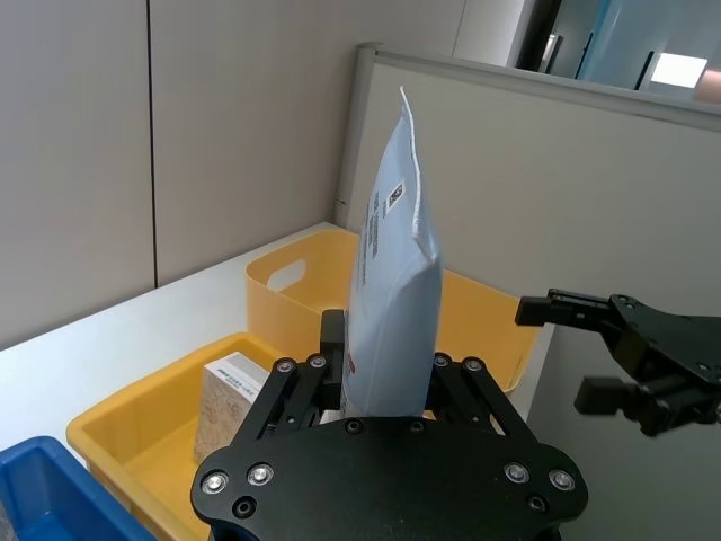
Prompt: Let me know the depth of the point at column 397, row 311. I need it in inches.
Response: The camera is 4.3 in from the point at column 397, row 311.

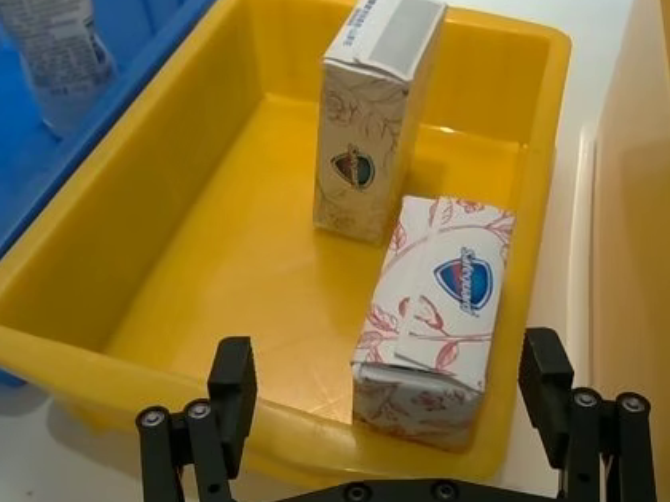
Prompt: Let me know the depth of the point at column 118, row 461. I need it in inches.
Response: The camera is 9.8 in from the point at column 118, row 461.

